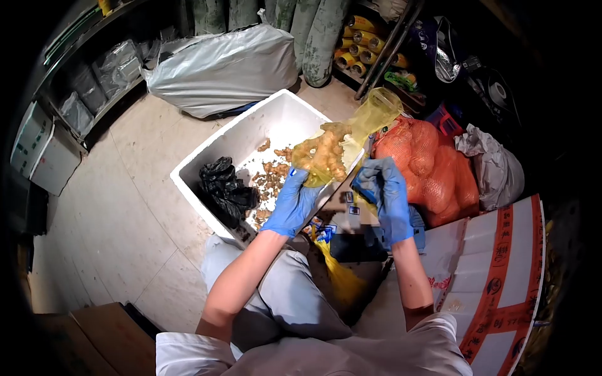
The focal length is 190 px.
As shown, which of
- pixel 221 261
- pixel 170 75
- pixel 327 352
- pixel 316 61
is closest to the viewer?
pixel 327 352

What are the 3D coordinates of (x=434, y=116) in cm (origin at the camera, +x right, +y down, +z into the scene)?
(78.0, -44.2, 85.2)

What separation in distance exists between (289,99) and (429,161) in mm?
647

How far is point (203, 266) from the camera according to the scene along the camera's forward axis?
35.2 cm

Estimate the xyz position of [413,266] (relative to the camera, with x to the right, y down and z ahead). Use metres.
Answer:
(0.197, 0.127, 0.274)

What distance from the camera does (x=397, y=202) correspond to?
0.264m

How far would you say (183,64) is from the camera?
55.9cm

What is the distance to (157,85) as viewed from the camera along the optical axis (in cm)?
57.7

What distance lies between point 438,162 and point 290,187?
65.4cm

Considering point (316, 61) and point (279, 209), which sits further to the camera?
point (316, 61)

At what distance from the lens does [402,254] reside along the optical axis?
280 mm

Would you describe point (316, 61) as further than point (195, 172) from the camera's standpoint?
Yes

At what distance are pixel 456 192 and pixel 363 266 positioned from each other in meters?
0.543

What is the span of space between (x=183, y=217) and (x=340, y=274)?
2.511 ft

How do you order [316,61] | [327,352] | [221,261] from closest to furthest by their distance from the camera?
[327,352] < [221,261] < [316,61]

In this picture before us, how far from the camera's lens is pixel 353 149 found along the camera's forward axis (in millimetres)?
312

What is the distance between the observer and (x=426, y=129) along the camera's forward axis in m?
0.697

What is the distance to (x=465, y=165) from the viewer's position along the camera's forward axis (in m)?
0.608

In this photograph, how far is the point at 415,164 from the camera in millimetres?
642

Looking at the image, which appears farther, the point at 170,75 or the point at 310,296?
the point at 170,75

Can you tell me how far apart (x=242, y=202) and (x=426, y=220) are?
2.832 ft

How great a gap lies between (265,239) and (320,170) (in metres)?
0.153

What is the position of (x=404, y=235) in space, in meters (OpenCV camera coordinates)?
(0.162, 0.067, 0.262)
